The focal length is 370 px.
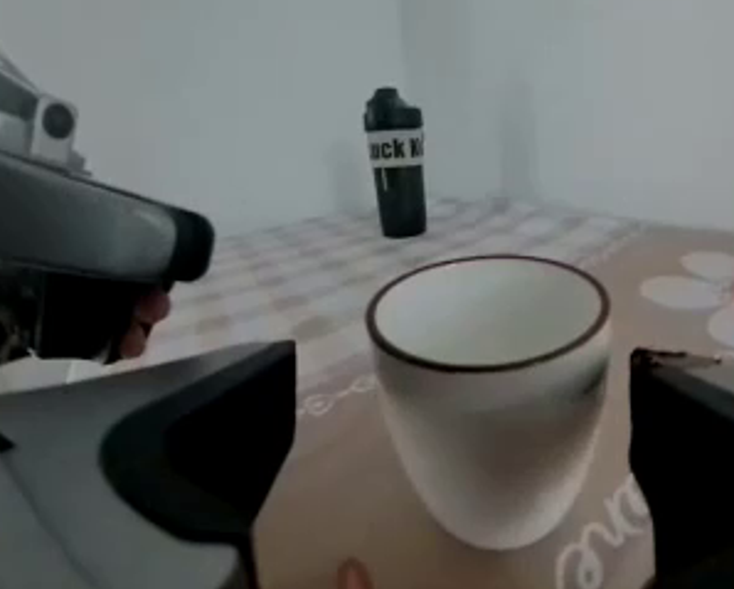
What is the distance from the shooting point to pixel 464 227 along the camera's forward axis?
1.726 feet

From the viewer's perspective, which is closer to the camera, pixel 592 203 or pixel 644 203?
pixel 644 203

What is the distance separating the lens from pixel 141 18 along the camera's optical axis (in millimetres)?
525

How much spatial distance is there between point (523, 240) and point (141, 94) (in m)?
0.686

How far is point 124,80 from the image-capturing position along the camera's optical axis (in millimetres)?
557

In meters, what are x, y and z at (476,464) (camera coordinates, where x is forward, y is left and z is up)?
(0.089, -0.024, -0.042)

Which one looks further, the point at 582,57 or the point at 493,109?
the point at 493,109

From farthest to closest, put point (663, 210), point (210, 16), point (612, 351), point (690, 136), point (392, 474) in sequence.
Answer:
1. point (210, 16)
2. point (663, 210)
3. point (690, 136)
4. point (612, 351)
5. point (392, 474)

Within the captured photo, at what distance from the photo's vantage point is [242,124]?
2.205 feet

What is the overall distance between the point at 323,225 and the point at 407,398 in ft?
2.043

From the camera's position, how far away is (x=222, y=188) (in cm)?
70.0

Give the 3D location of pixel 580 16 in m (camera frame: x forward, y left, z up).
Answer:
(0.364, -0.294, 0.383)

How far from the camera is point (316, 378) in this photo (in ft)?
0.845

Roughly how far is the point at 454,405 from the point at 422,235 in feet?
1.546

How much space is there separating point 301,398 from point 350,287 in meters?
0.174

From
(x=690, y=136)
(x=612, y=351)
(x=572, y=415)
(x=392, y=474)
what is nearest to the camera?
(x=572, y=415)

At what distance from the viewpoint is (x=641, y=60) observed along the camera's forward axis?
1.056 feet

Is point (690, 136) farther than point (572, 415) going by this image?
Yes

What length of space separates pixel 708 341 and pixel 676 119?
32.4cm

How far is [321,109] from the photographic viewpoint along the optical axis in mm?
724

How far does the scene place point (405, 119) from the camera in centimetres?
46.5

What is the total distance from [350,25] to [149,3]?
0.417 meters

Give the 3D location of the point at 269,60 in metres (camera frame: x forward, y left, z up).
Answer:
(0.646, 0.216, 0.444)
